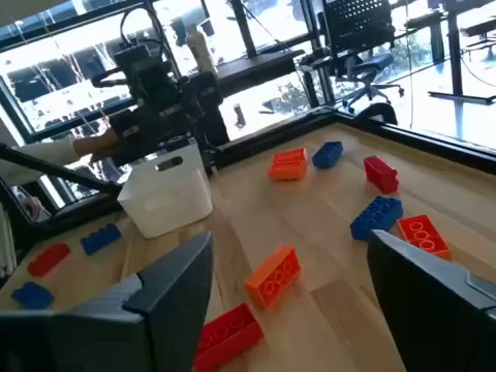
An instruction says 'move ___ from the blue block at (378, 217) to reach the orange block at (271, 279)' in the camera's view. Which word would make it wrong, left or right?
Right

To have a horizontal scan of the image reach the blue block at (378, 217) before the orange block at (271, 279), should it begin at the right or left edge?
Right

